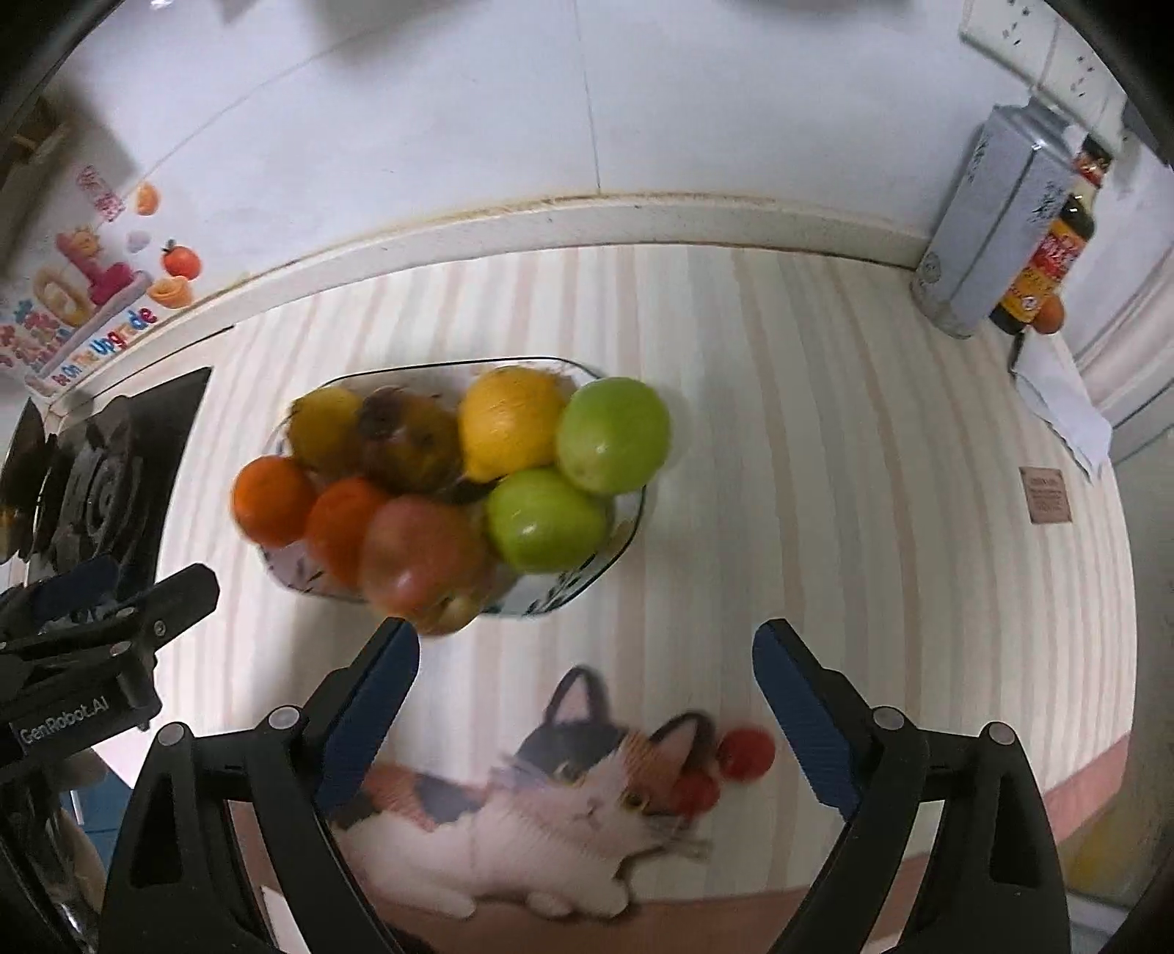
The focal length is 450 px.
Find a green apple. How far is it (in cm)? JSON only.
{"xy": [613, 442], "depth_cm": 19.7}
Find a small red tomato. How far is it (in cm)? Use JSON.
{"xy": [748, 750], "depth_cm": 19.4}
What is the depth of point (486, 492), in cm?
27.0
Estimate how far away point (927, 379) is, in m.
0.27
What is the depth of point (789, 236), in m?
0.31
